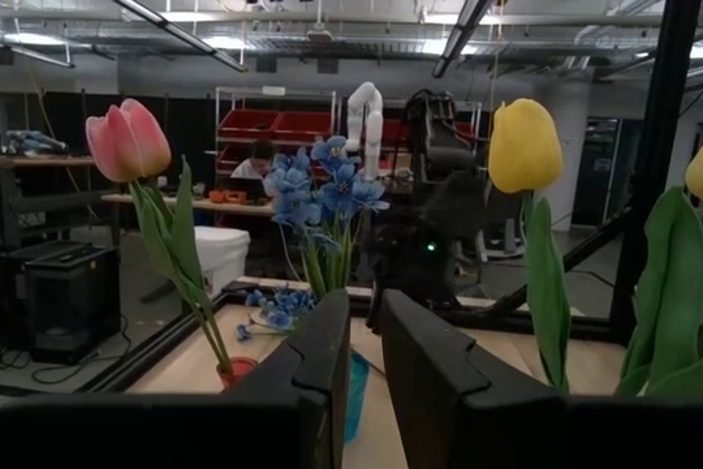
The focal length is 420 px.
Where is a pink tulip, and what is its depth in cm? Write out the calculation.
Position in the image: (125, 136)
Edge pixels: (109, 108), (144, 177)
Span in the image = √((144 - 109)² + (177 - 108)²) = 77 px
Real span ≈ 4.5 cm
Depth = focal length × real span / span in the image = 420 × 4.5 / 77 = 24.5 cm
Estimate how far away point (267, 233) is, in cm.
326.6
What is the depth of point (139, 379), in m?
0.54
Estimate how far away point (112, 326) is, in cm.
240.2
